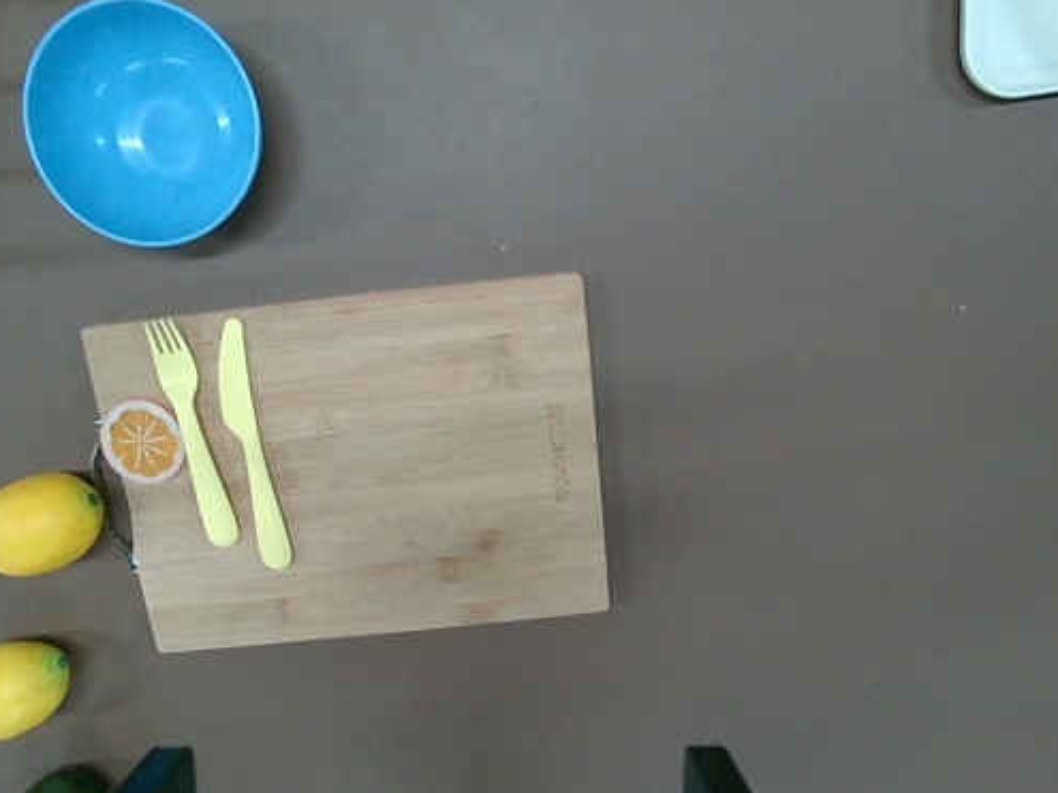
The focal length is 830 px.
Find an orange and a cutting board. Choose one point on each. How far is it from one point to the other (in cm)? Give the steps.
Orange: pixel (137, 432), depth ≈ 55.1 cm
Cutting board: pixel (428, 415), depth ≈ 55.2 cm
Offset in the image plane ≈ 19.5 cm
Depth offset = 55.2 - 55.1 = 0.1 cm
Distance = sqrt(offset in the image plane^2 + depth offset^2) = sqrt(19.5^2 + 0.1^2) = 19.5 cm
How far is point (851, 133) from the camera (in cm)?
51.9
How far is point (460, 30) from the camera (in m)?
0.504
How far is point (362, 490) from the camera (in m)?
0.565
